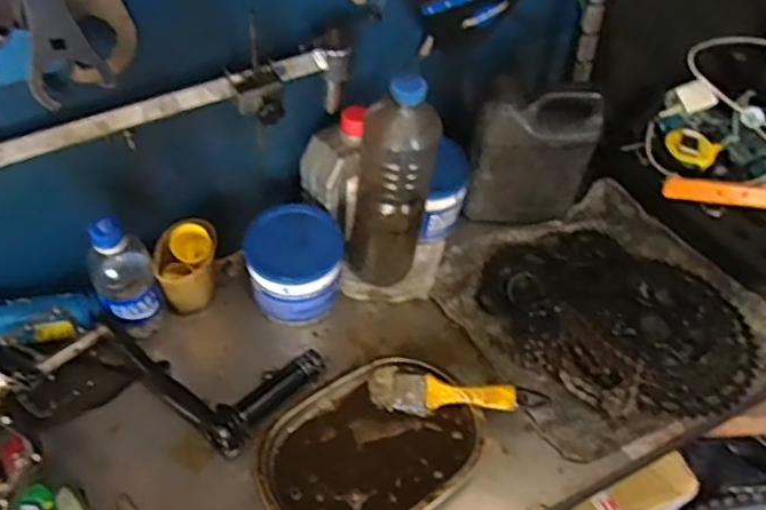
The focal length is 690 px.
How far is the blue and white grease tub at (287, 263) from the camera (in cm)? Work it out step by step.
Opposite edges: (293, 203), (293, 323)
Real size parallel to the image plane ≈ 13.2 cm
Size in pixels = 323 − 203 = 120 px
Depth = focal length × real size / size in pixels = 690 × 13.2 / 120 = 75.9 cm
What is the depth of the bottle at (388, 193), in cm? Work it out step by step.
Opposite edges: (411, 72), (381, 287)
Real size parallel to the image plane ≈ 22.3 cm
Size in pixels = √((411 − 381)² + (287 − 72)²) = 217 px
Depth = focal length × real size / size in pixels = 690 × 22.3 / 217 = 70.9 cm
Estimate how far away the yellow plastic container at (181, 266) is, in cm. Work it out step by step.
Opposite edges: (186, 218), (186, 314)
Real size parallel to the image plane ≈ 10.5 cm
Size in pixels = 314 − 218 = 96 px
Depth = focal length × real size / size in pixels = 690 × 10.5 / 96 = 75.5 cm
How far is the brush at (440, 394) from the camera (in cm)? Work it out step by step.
Opposite edges: (369, 377), (545, 404)
Real size parallel to the image plane ≈ 17.5 cm
Size in pixels = √((545 − 369)² + (404 − 377)²) = 178 px
Depth = focal length × real size / size in pixels = 690 × 17.5 / 178 = 67.8 cm
